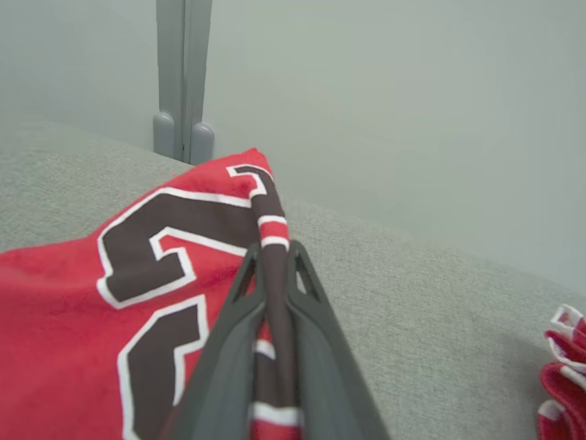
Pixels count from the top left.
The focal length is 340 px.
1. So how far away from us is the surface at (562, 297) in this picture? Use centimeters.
32.2 cm
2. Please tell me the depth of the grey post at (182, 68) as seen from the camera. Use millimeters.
520 mm
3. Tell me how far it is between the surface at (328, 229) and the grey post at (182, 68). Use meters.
0.394 m
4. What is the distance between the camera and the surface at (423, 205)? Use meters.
0.618 m
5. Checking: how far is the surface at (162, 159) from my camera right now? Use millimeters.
304 mm
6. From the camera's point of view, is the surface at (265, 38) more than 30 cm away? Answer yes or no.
Yes
